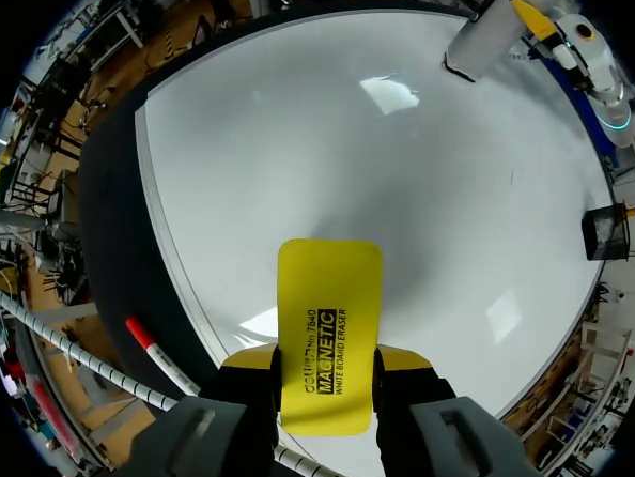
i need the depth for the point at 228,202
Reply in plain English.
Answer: The depth of the point at 228,202 is 17.0 cm.
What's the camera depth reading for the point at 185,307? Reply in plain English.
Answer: The distance between the lens and the point at 185,307 is 16.2 cm.
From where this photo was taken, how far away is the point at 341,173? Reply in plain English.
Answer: The depth of the point at 341,173 is 17.2 cm.
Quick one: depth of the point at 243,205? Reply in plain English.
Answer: Seen from the camera, the point at 243,205 lies at a depth of 17.0 cm.
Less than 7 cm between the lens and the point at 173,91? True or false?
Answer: false
